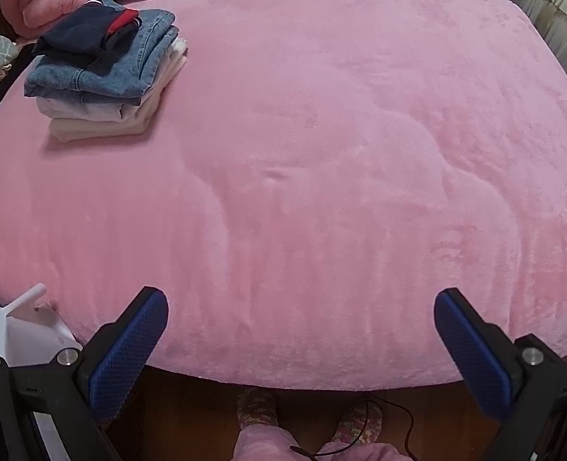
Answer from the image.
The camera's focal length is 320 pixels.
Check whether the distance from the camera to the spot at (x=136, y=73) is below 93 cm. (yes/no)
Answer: yes
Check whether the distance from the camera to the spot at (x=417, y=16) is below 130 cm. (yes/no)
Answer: yes
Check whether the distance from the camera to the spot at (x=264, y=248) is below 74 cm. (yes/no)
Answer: yes
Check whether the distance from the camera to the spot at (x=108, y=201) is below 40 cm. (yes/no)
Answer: no
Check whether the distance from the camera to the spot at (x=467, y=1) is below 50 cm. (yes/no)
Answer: no
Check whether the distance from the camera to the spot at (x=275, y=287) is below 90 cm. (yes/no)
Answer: yes
